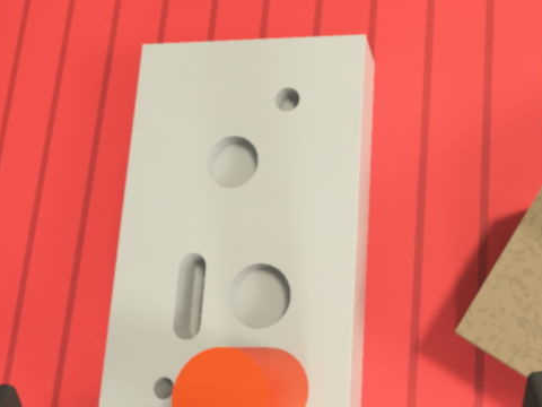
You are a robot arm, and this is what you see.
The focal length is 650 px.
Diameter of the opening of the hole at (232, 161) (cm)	2.8
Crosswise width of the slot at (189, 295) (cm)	1.5
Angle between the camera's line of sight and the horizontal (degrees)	69
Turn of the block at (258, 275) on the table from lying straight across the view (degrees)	86
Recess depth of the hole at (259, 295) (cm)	1.4
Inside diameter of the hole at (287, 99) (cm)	1.3
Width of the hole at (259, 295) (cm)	3.2
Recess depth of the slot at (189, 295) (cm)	2.1
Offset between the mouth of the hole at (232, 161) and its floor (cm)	1.2
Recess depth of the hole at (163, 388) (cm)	1.8
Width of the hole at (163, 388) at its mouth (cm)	1.1
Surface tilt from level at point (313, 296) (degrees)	0
